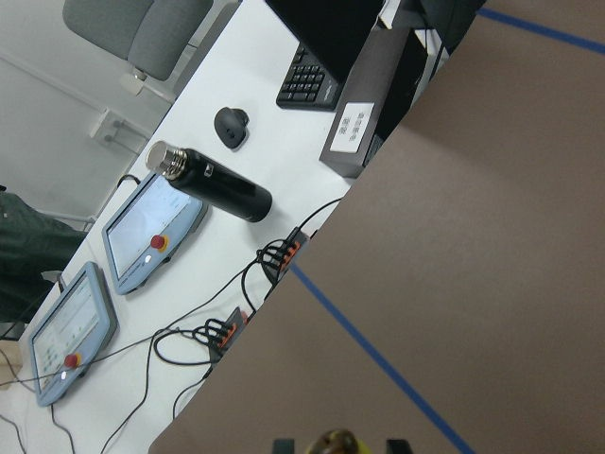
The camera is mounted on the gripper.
For this photo, is the surface at x=124, y=119 or the surface at x=7, y=275 closer to the camera? Answer in JSON.
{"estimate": "surface at x=7, y=275"}
How far off is the surface at x=7, y=275 from the surface at x=429, y=211 (feet)? Answer in JSON.
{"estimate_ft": 4.7}
Distance of the surface at x=59, y=147 relative to the surface at x=81, y=159 (feet)? Answer in JSON.
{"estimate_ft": 0.4}
How far into the scene is the surface at x=370, y=256, counting from the camera (feet)? Answer in JSON.
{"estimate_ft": 1.7}
Range to the surface at x=197, y=81 (feet)? Answer in JSON.
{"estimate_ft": 3.5}
camera to the surface at x=429, y=211 distance pls
Give it in feet. Answer in JSON.
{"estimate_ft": 1.6}
Check: the surface at x=59, y=147 nearer than 14 ft to camera? Answer in JSON.
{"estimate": true}
